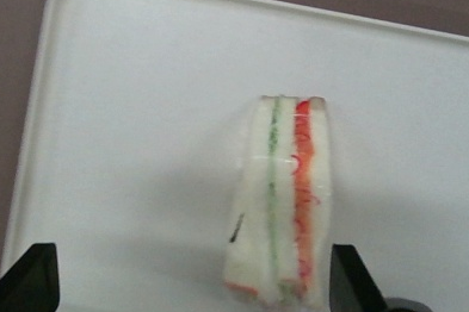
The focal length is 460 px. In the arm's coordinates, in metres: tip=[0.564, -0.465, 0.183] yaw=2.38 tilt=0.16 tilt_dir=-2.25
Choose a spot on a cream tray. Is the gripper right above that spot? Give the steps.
Cream tray: at (147, 120)
Spot straight below the gripper: (218, 173)
Error right in the image ≈ -0.051 m
Error up in the image ≈ 0.039 m
Image right, in the arm's axes = (cos(yaw), sin(yaw)) = (cos(2.38), sin(2.38)) = (-0.724, 0.690)
Image up, in the arm's axes = (-sin(yaw), cos(yaw)) = (-0.690, -0.724)
Move = error right * image right + error up * image up = -0.051 * (-0.724, 0.690) + 0.039 * (-0.690, -0.724) = (0.010, -0.063) m
Target = tip + move = (0.564, -0.465) + (0.010, -0.063) = (0.574, -0.528) m
Distance to move = sqrt(0.010^2 + (-0.063)^2) = 0.064 m
Lined up (within 0.02 m)? 0.064 >= 0.02, so no
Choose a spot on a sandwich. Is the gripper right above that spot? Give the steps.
Sandwich: at (283, 192)
Spot straight below the gripper: (218, 173)
Error right in the image ≈ 0.044 m
Error up in the image ≈ -0.007 m
Image right, in the arm's axes = (cos(yaw), sin(yaw)) = (cos(2.38), sin(2.38)) = (-0.724, 0.690)
Image up, in the arm's axes = (-sin(yaw), cos(yaw)) = (-0.690, -0.724)
Move = error right * image right + error up * image up = 0.044 * (-0.724, 0.690) + (-0.007) * (-0.690, -0.724) = (-0.027, 0.035) m
Target = tip + move = (0.564, -0.465) + (-0.027, 0.035) = (0.537, -0.430) m
Distance to move = sqrt((-0.027)^2 + 0.035^2) = 0.044 m
Lined up (within 0.02 m)? 0.044 >= 0.02, so no
